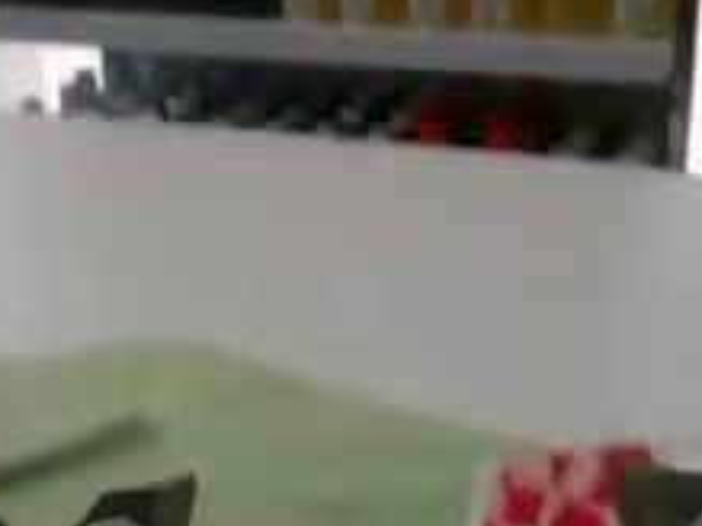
The surface at (x=399, y=306) sits 0.418 m from the camera.
The surface at (x=588, y=383) sits 0.360 m from the camera.
The shirt at (x=277, y=463) sits 0.332 m from the camera.
